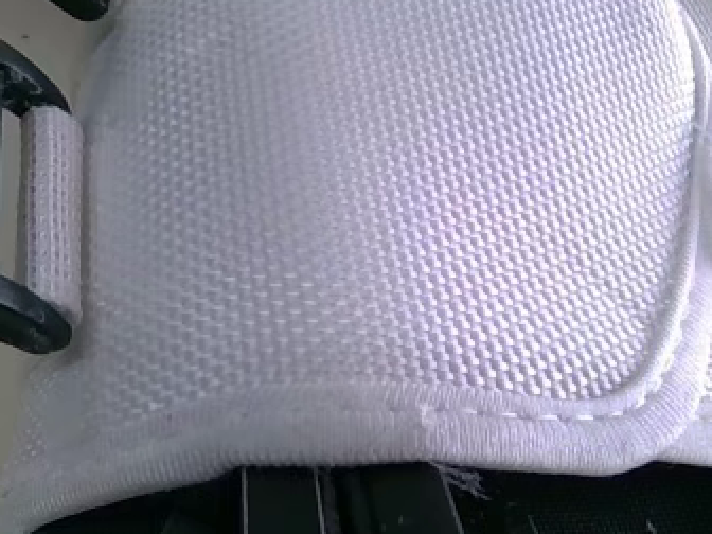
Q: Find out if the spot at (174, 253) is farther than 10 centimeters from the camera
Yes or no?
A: no
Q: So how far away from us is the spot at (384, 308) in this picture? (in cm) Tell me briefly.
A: It's about 7.8 centimeters away.
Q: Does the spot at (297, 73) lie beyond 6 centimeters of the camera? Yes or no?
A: yes
